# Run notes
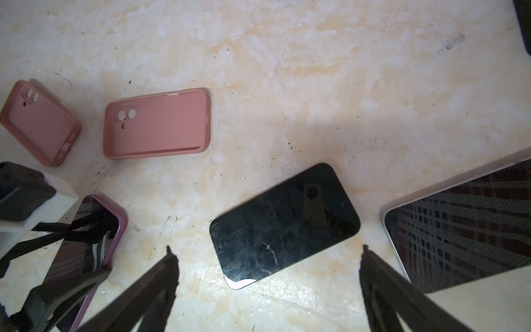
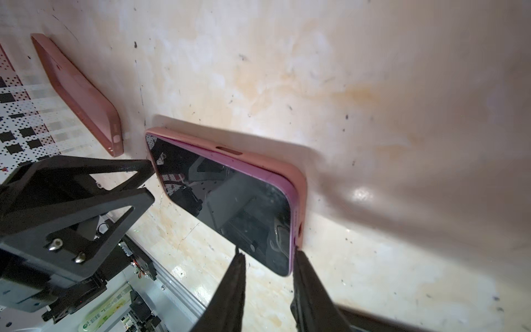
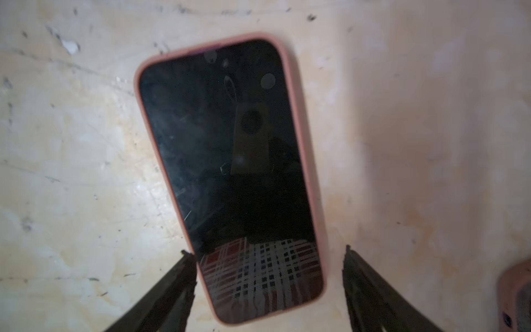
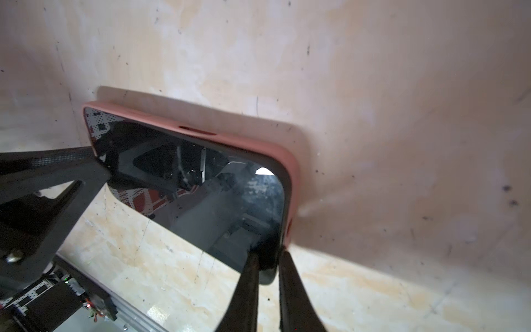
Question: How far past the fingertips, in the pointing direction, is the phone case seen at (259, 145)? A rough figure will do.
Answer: 16 millimetres

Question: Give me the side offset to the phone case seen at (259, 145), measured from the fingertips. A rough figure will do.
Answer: left 3 millimetres

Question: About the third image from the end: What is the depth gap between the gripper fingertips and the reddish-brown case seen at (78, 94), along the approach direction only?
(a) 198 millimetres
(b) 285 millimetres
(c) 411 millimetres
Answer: a

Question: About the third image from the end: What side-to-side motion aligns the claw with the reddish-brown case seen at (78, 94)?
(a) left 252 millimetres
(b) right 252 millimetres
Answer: a

